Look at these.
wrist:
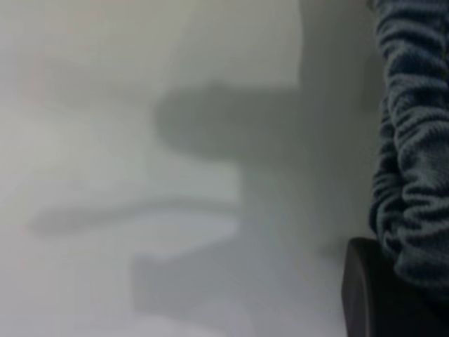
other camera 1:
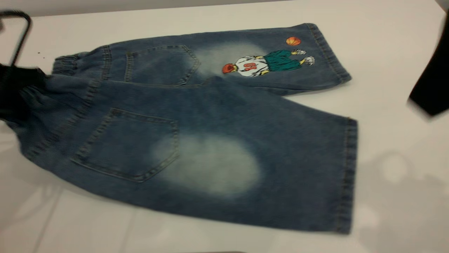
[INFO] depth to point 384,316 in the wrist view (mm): 88
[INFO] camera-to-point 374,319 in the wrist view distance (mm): 88
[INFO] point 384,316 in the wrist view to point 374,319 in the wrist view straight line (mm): 2
